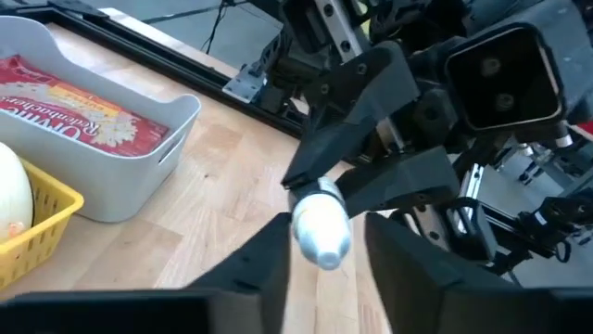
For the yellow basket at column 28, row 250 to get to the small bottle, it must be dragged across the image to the right.
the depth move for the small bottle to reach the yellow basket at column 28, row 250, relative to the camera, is farther
